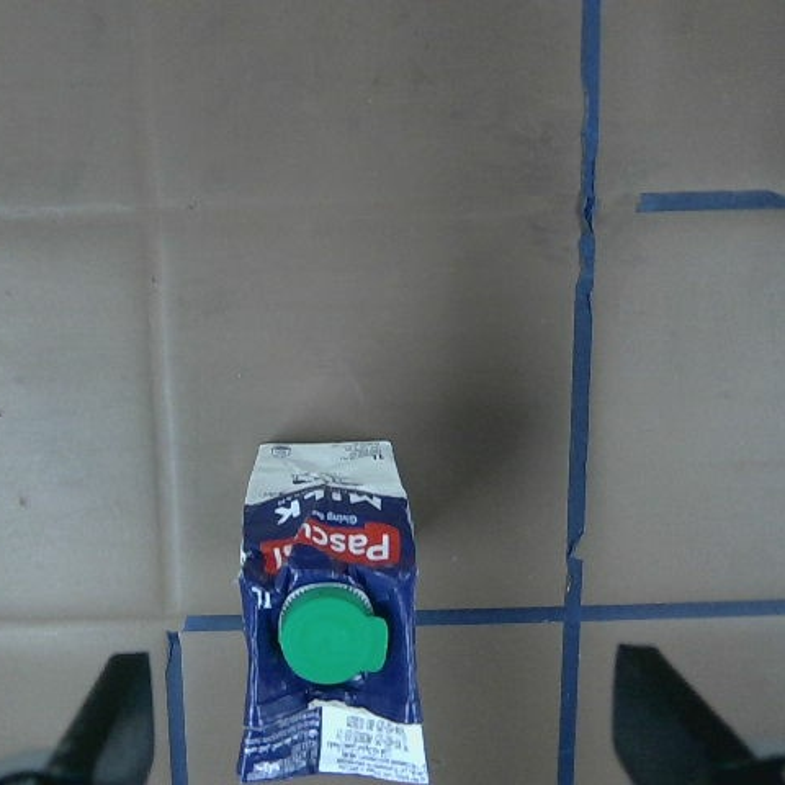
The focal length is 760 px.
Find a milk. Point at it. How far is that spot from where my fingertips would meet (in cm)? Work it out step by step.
Where the fingertips would meet: at (378, 668), depth ≈ 16.0 cm
Milk: at (327, 640), depth ≈ 24.5 cm
Ahead = object depth - fingertip depth = 24.5 - 16.0 = 8.5 cm
Right of the fingertips ≈ -1.0 cm
Down from the fingertips ≈ 2.1 cm
Distance = √(ahead² + right² + down²) = √(8.5² + (-1.0)² + 2.1²) = 8.8 cm
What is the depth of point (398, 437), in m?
0.43
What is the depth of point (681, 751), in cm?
11.8
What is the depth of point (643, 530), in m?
0.44
